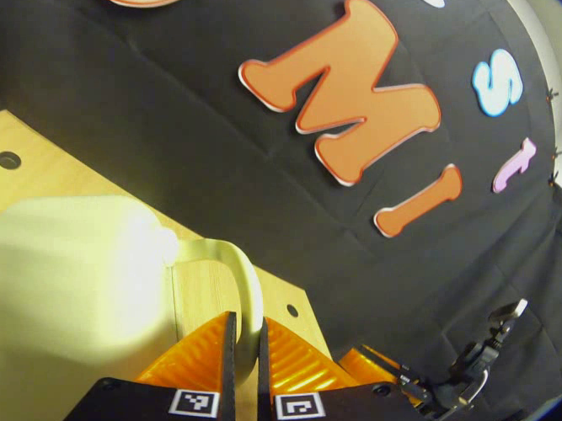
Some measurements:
- Please tell me the depth of point (45, 124) as seen from the camera.
- 0.371 m
- Is point (418, 215) out past 1.2 m from the camera?
- No
- What is the distance between the camera and point (402, 263)?
- 0.764 m
- For the log: distance between point (318, 205) and point (418, 215)?
- 0.316 m
- Depth reading at point (184, 183)?
- 0.549 m
- What's the straight distance from point (45, 124) over to point (360, 173)?
- 0.707 m
- Of point (360, 173) and point (333, 26), which has the smaller depth?
- Point (333, 26)
